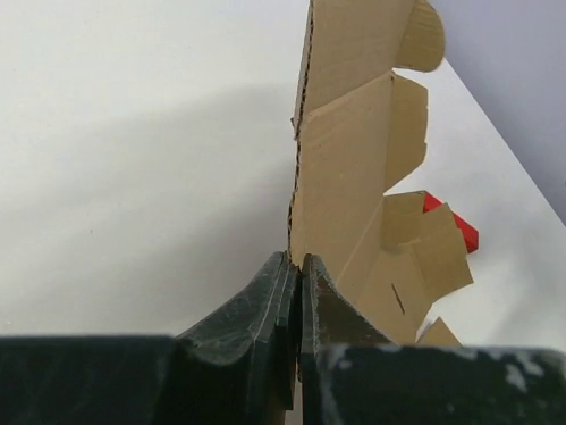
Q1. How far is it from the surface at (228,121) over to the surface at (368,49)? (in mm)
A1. The distance is about 216 mm.

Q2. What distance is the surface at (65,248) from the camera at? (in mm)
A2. Estimated at 272 mm.

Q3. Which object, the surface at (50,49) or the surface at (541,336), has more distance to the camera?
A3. The surface at (541,336), it's more distant.

